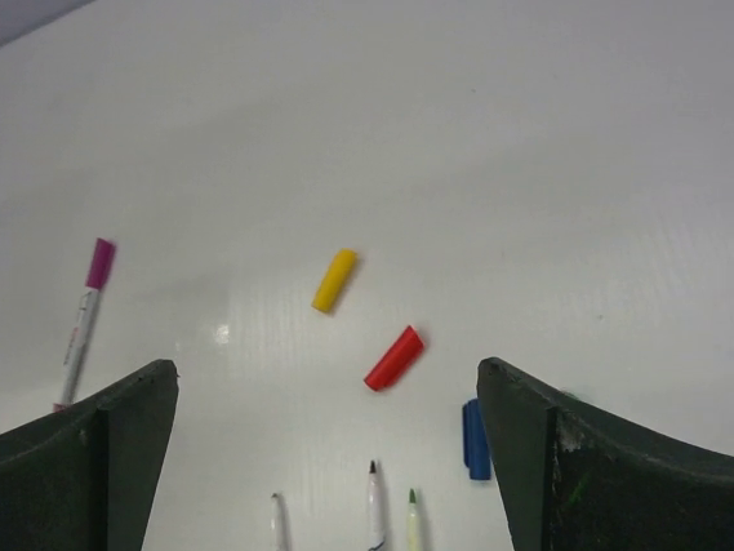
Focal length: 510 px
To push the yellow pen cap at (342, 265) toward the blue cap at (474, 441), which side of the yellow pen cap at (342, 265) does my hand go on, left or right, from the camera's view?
left
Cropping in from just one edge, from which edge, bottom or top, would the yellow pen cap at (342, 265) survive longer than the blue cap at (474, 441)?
bottom
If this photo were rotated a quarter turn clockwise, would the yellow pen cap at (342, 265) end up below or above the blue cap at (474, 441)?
above
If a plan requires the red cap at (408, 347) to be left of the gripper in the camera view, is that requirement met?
no
